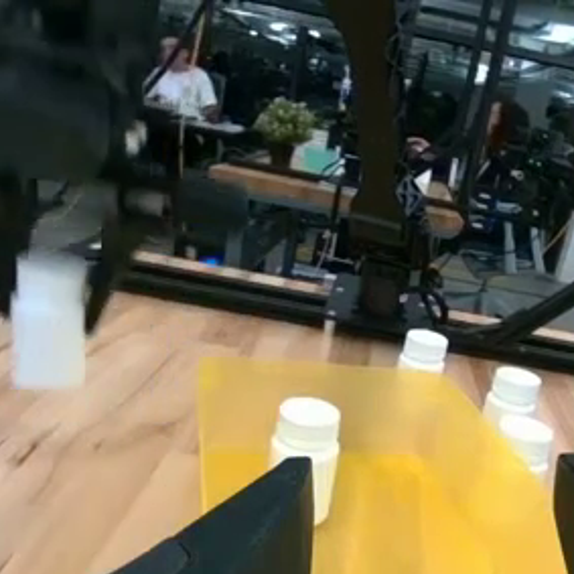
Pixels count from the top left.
If the aim is to nudge the bottle at <49, 272> so it ends up nearer the cap at <307, 428>, should the gripper contact the bottle at <49, 272> on its left or right side from the camera's perspective?
left
Tallying items from right to left across the image, does the bottle at <49, 272> get tallied before the cap at <307, 428>?
no
If the items were numbered upward starting from the bottom of the picture, which of the bottle at <49, 272> or the cap at <307, 428> gets the larger number?
the bottle
